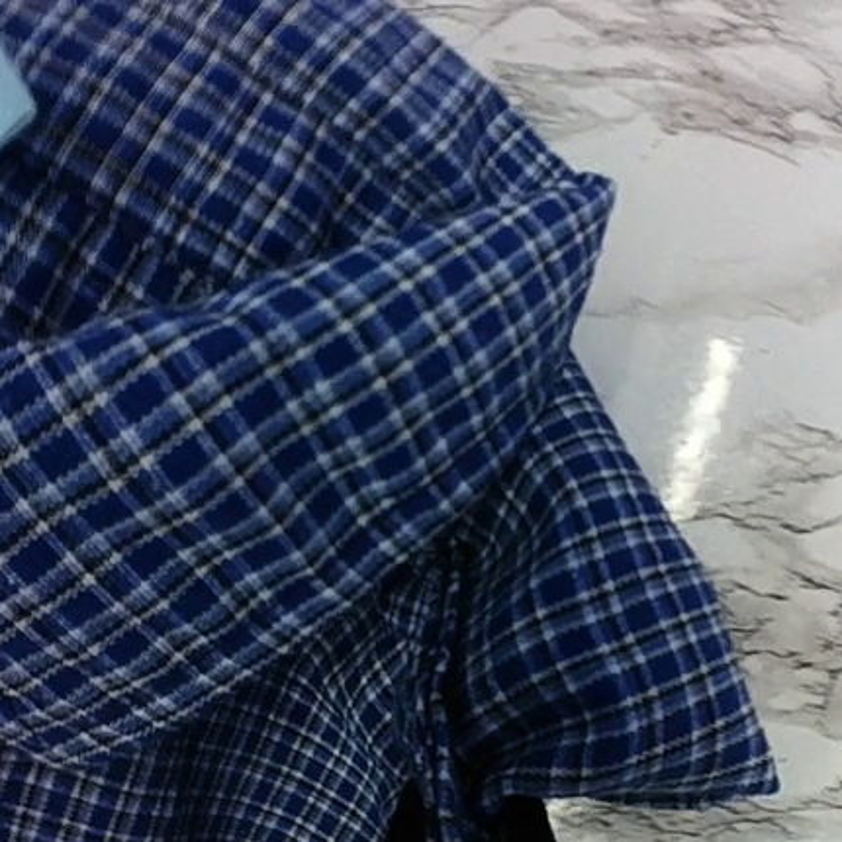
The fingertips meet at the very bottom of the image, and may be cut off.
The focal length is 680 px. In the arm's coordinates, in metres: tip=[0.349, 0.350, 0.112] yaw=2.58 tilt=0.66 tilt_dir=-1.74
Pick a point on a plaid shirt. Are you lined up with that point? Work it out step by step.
Plaid shirt: pixel (155, 386)
Where the gripper would land if it went straight down: (541, 689)
Offset right in the picture: about -0.026 m
Offset up in the picture: about 0.058 m
Picture right, in the arm's axes = (cos(yaw), sin(yaw)) = (cos(2.58), sin(2.58)) = (-0.846, 0.533)
Picture up, in the arm's axes = (-sin(yaw), cos(yaw)) = (-0.533, -0.846)
Move = offset right * picture right + offset up * picture up = -0.026 * (-0.846, 0.533) + 0.058 * (-0.533, -0.846) = (-0.009, -0.063) m
New position = tip + move = (0.349, 0.350) + (-0.009, -0.063) = (0.340, 0.287) m
Distance to move = sqrt((-0.009)^2 + (-0.063)^2) = 0.064 m
Lined up (within 0.02 m)? 0.064 >= 0.02, so no
